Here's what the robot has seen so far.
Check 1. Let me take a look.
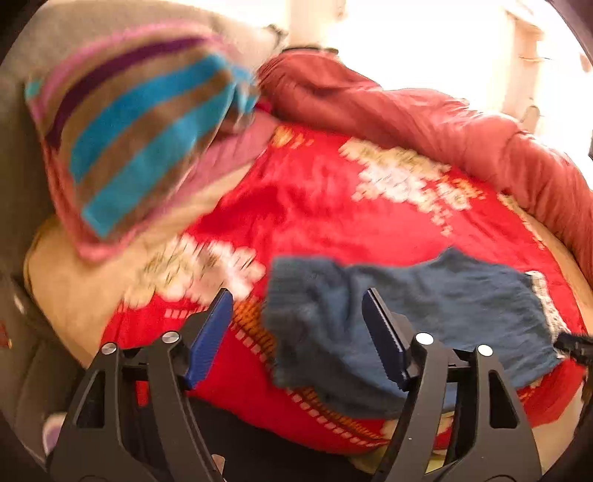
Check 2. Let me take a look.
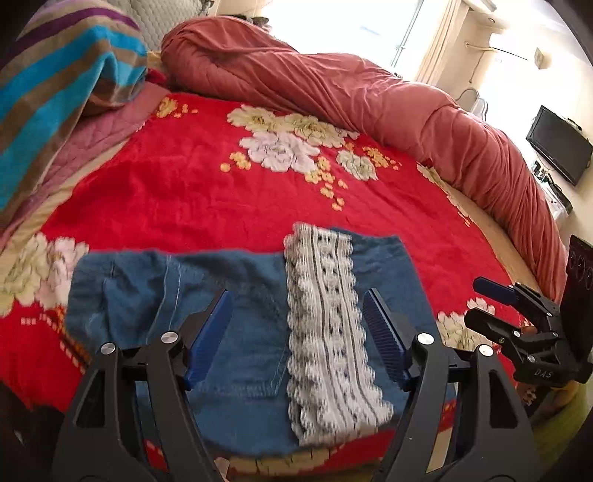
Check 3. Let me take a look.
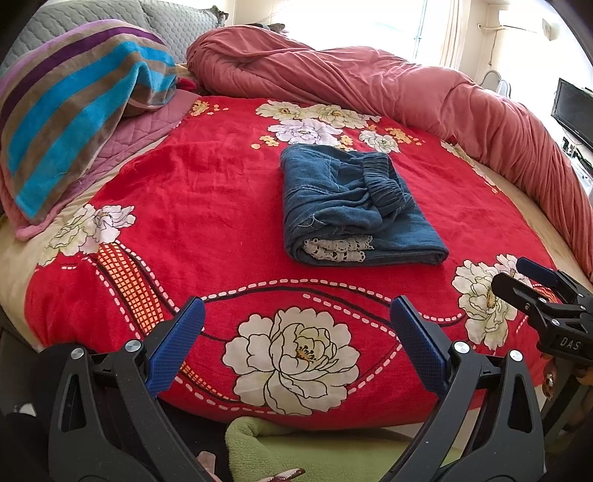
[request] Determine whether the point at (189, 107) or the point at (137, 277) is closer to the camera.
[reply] the point at (137, 277)
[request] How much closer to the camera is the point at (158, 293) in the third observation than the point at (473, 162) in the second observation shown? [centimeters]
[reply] 43.8 centimetres
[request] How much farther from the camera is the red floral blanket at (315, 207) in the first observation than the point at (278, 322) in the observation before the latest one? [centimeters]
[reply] 17.6 centimetres
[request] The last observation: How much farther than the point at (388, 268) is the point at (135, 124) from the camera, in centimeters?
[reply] 17.1 centimetres
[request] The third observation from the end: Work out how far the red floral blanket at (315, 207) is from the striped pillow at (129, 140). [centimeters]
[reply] 30.7 centimetres
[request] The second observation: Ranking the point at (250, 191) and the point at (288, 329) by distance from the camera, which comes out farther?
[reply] the point at (250, 191)
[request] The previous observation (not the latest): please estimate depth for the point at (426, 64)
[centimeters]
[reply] 195.9 centimetres
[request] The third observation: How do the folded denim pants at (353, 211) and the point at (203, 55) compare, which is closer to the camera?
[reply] the folded denim pants at (353, 211)
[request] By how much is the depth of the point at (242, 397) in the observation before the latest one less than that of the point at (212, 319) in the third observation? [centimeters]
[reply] 3.2 centimetres
